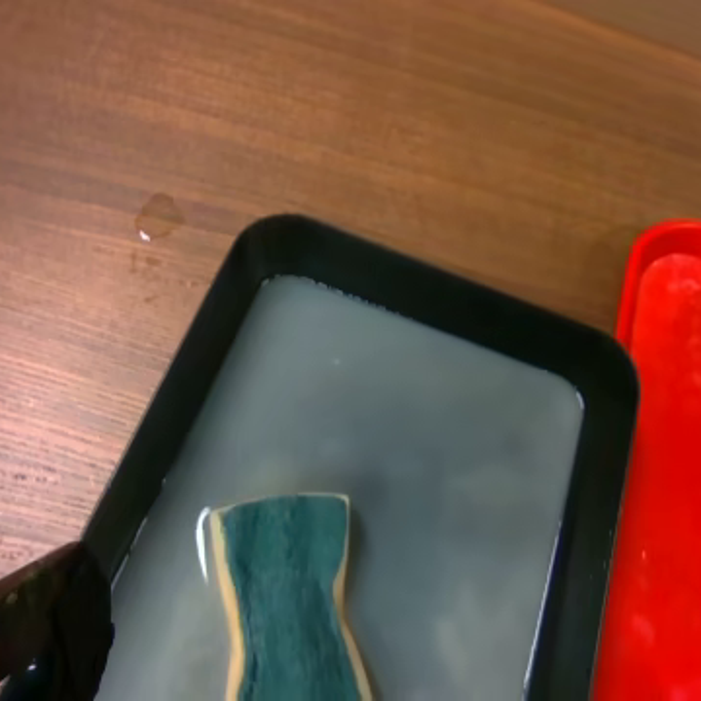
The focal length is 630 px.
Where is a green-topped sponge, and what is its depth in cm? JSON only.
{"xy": [281, 534], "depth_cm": 23.4}
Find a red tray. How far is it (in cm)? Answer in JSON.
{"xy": [670, 659], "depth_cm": 27.4}
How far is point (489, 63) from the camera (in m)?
0.398
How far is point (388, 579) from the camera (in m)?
0.263
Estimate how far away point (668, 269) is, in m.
0.358
